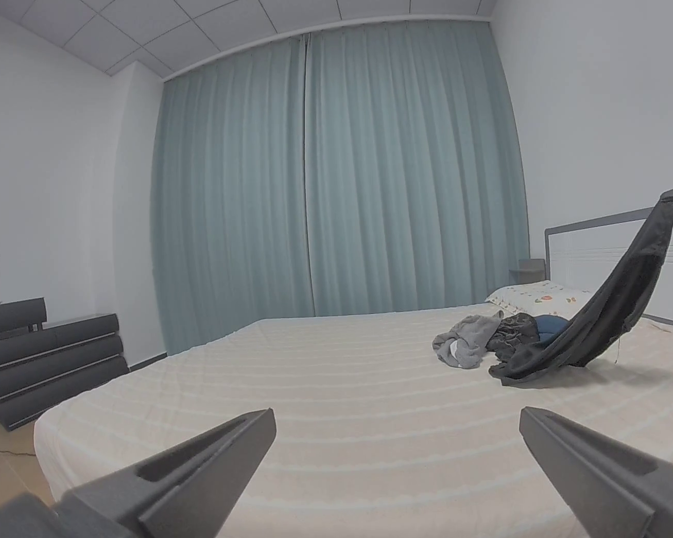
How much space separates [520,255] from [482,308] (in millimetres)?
735

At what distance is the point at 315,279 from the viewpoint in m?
2.046

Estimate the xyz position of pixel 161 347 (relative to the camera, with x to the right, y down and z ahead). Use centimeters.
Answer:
(-175.7, 73.5, 242.9)

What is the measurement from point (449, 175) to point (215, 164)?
196.0 cm

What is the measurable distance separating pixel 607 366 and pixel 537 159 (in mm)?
1594

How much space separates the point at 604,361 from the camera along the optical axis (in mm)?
451

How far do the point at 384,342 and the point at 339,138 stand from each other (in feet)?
5.356

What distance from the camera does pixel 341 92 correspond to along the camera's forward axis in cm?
198.3

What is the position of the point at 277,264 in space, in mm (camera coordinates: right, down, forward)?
(-460, -38, 2116)

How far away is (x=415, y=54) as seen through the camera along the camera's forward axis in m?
1.842

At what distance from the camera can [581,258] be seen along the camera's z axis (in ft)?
3.367

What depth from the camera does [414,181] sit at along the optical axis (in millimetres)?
1870

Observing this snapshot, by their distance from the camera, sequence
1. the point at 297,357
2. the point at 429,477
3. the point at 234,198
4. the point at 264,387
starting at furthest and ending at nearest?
the point at 234,198, the point at 297,357, the point at 264,387, the point at 429,477

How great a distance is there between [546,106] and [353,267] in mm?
1741

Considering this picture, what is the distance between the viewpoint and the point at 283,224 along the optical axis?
2.098m

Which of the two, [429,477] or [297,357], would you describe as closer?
[429,477]

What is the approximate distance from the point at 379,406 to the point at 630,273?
0.567m

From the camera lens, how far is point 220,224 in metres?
2.239

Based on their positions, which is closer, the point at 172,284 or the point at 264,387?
the point at 264,387

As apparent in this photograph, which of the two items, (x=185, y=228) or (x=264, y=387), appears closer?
(x=264, y=387)

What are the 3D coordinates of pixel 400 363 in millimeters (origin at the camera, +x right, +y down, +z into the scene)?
(190, 288, 769)

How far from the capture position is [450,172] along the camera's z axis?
1.810 meters

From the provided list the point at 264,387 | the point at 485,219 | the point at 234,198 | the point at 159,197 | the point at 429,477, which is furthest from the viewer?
the point at 159,197
